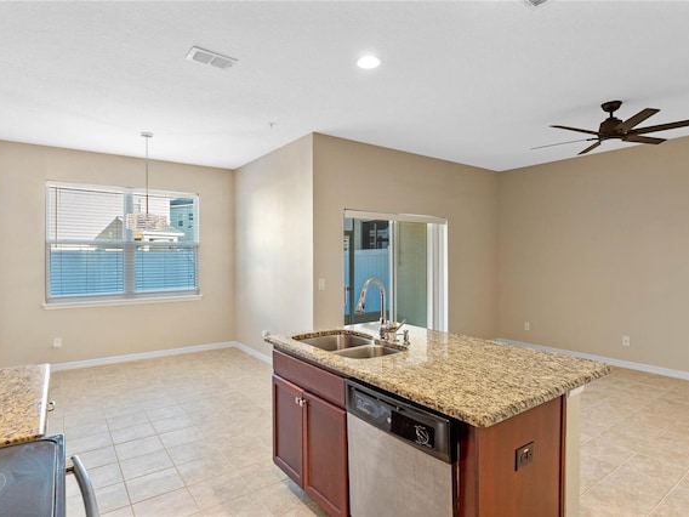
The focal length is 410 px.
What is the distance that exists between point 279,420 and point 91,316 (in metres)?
3.94

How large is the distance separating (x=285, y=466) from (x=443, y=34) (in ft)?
8.94

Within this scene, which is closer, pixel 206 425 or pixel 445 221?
pixel 206 425

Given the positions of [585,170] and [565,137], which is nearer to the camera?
[565,137]

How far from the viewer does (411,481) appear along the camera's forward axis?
1.60 m

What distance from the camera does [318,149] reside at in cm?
445

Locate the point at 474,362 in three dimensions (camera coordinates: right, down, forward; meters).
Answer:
(0.63, 0.50, 1.97)

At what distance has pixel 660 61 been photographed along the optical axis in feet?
8.94

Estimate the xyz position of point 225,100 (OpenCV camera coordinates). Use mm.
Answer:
(-998, -1326, 3500)

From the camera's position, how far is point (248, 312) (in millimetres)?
5911

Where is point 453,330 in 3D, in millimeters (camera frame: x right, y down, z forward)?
(1544, 1024, 5823)

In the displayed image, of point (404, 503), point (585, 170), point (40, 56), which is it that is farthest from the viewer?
point (585, 170)

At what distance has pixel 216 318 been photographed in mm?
6226

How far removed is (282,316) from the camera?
5043 millimetres

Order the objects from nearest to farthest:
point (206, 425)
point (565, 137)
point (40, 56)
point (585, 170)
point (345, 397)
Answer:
point (345, 397)
point (40, 56)
point (206, 425)
point (565, 137)
point (585, 170)

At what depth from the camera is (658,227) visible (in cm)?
469

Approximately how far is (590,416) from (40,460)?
154 inches

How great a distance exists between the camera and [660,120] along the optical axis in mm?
3921

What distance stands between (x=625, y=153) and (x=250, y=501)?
5.42 m

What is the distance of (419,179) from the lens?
5.37 metres

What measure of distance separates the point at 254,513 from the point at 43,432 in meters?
1.45

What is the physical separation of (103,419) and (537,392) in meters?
3.62

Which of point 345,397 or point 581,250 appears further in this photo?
point 581,250
